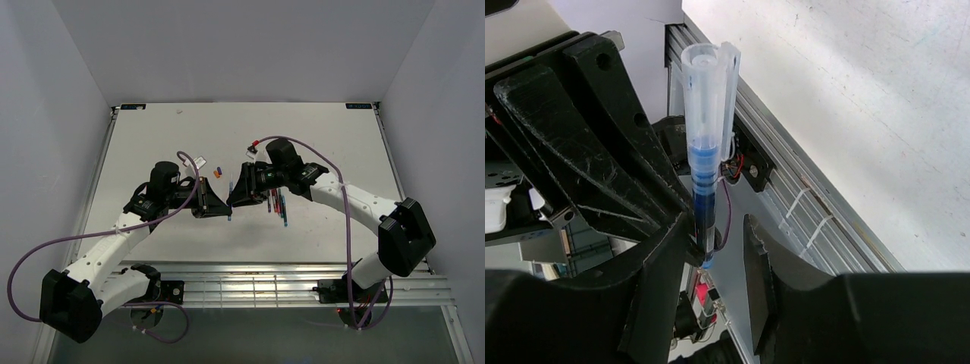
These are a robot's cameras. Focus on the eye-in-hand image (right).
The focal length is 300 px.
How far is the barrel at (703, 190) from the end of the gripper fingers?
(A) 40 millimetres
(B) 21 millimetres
A
